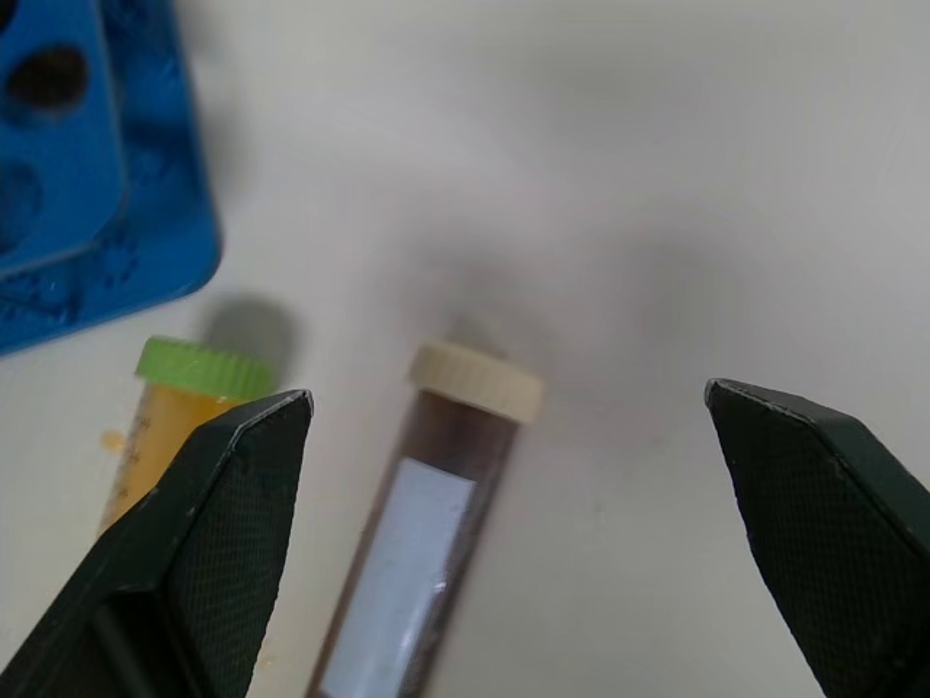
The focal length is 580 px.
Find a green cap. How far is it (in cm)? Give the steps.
Position in the image: (189, 367)
Edge pixels: (141, 355), (272, 387)
Apparent span = √((272 - 141)² + (387 - 355)²) = 135 px
True span ≈ 3.6 cm
Depth = focal length × true span / apparent span = 580 × 3.6 / 135 = 15.5 cm
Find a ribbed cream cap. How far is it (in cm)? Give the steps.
Position in the image: (446, 370)
Edge pixels: (415, 358), (539, 401)
Apparent span = √((539 - 415)² + (401 - 358)²) = 131 px
True span ≈ 3.4 cm
Depth = focal length × true span / apparent span = 580 × 3.4 / 131 = 15.1 cm
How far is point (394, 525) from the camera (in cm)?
14.3
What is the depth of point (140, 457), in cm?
15.7
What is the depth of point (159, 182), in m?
0.18
